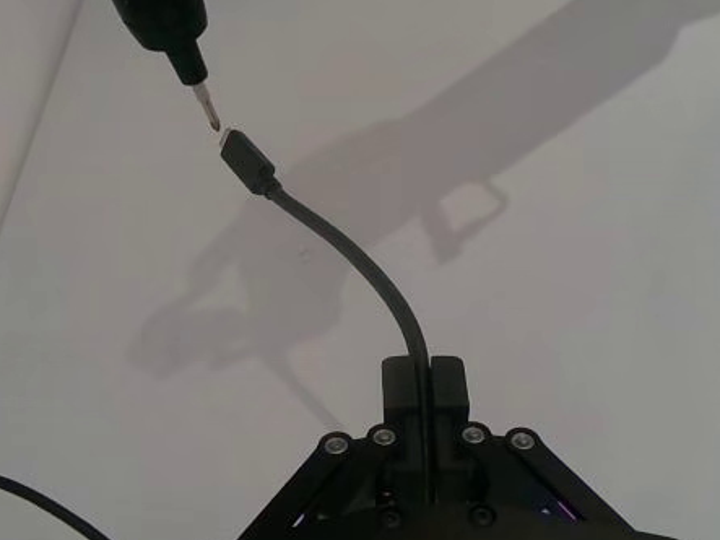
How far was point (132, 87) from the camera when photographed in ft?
1.731

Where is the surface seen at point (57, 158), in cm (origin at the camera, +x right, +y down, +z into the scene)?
(-22.9, -8.4, 50.5)

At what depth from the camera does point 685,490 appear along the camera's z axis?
22.6 centimetres

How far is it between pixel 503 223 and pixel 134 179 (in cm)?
26.4

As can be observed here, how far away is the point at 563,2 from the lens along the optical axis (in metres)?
0.405

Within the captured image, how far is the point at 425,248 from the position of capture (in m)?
0.331

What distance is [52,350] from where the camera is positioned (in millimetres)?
381

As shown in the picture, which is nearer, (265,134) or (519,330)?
(519,330)

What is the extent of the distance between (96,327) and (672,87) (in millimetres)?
347

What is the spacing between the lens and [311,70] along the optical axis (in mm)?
456

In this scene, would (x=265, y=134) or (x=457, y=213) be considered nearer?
(x=457, y=213)

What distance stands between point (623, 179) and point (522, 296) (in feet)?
0.268

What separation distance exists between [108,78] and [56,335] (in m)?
0.255

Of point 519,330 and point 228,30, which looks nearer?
point 519,330

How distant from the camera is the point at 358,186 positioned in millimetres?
373

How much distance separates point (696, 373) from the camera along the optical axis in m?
0.249

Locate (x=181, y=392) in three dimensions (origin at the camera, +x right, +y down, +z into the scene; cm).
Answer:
(-9.1, 6.3, 33.0)

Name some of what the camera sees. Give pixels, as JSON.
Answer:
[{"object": "plug", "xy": [249, 163]}]
